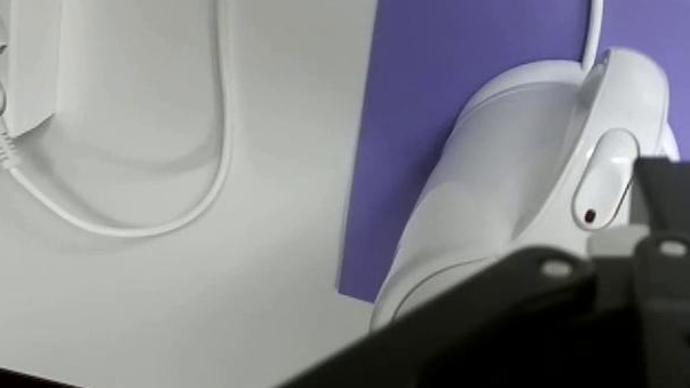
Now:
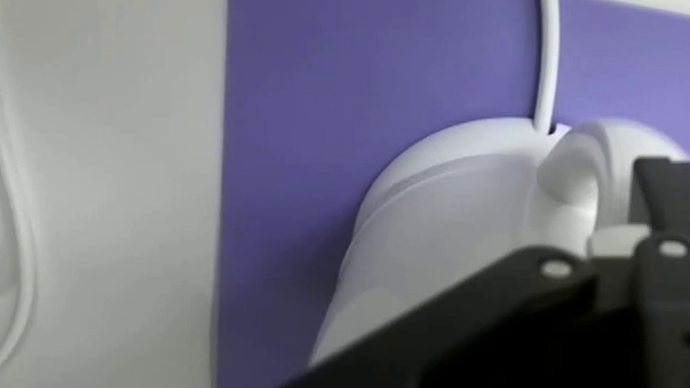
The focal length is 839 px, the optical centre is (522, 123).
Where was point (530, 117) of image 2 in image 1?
[579, 60]
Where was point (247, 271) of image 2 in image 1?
[375, 161]
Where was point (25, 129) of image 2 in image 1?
[240, 48]
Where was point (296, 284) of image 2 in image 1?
[408, 173]
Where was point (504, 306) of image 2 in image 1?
on the gripper
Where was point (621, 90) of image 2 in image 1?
[644, 46]
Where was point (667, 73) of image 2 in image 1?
[677, 36]
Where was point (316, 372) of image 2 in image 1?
on the gripper
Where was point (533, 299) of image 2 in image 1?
on the gripper
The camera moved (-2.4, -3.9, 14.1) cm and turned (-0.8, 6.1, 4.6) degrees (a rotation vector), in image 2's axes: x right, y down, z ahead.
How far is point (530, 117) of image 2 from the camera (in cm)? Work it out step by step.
Match in image 1: (579, 60)
Lens distortion: small
With the camera's turn undone = (579, 60) rotated by (0.8, -6.1, -4.6) degrees = (484, 48)
Shift in y = 48 - 117 = -69 px
Pixels from centre = 48 - 123 = -75 px
Depth = (focal length × move down - pixels from centre × move ahead) / shift = (839 × (-3.9) - (-75) × 14.1) / (-69) = (-3272.1 - (-1057.5)) / (-69) = -2214.6 / (-69) = 32.1 cm
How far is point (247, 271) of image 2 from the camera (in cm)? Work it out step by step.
Match in image 1: (375, 161)
Lens distortion: small
With the camera's turn undone = (375, 161) rotated by (0.8, -6.1, -4.6) degrees = (284, 166)
Shift in y = 166 - 271 = -105 px
Pixels from centre = 166 - 123 = 43 px
Depth = (focal length × move down - pixels from centre × move ahead) / shift = (839 × (-3.9) - 43 × 14.1) / (-105) = (-3272.1 - 606.3) / (-105) = -3878.4 / (-105) = 36.9 cm
